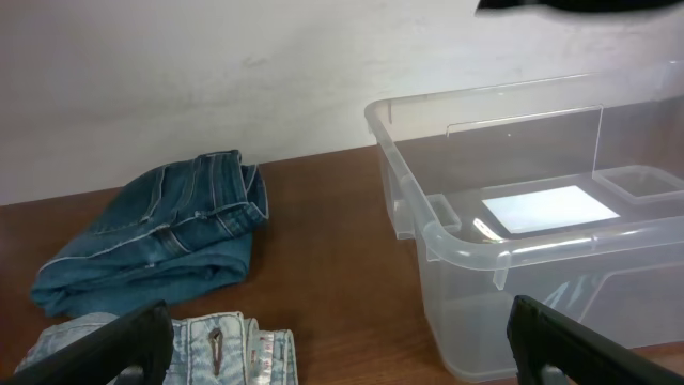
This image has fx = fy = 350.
If this photo were printed on thin paper and viewed from the back against a light, which side would the container located at (532, 166) be on, right or left?
A. left
B. right
Answer:
A.
If the container located at (532, 166) were pushed directly toward the centre of the photo, which way would it move in the image, right or left?
A. right
B. left
Answer:
B.
